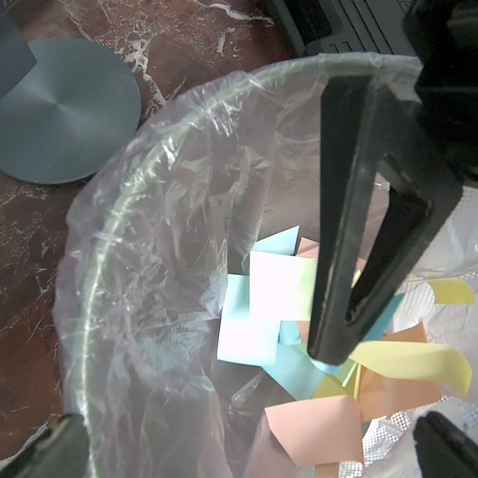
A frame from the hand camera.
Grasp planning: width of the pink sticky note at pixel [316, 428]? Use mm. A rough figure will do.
65
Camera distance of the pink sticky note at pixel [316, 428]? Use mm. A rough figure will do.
259
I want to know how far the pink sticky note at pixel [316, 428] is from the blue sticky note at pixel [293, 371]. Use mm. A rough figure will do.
45
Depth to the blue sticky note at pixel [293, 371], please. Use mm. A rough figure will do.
291
